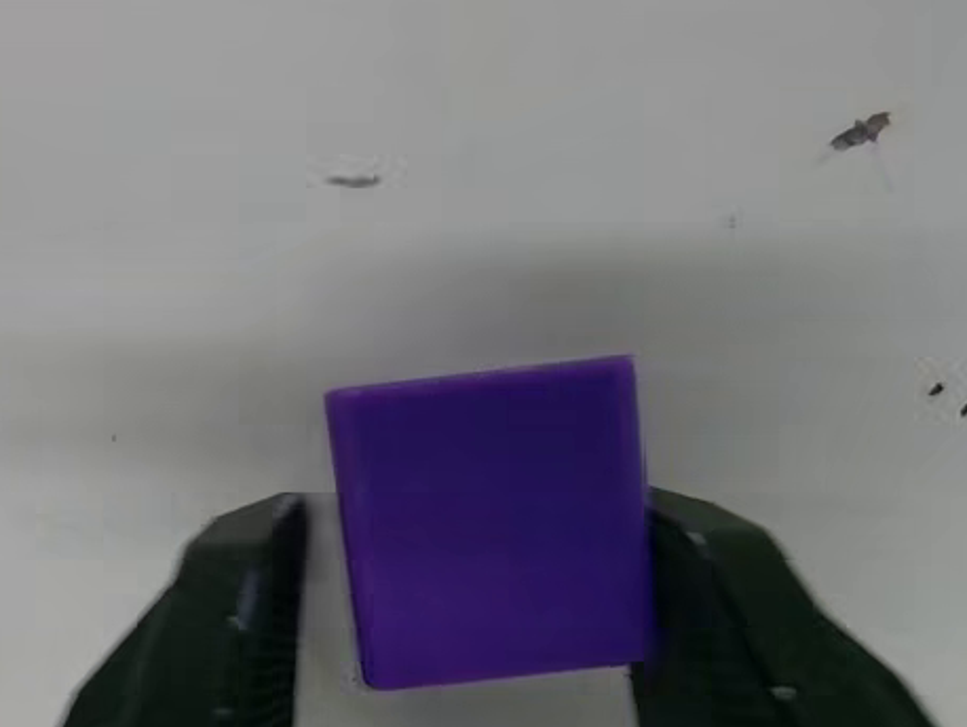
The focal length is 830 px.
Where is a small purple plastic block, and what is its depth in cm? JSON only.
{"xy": [493, 489], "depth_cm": 7.7}
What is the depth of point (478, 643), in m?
0.079
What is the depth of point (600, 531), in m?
0.079
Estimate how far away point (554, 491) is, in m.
0.077
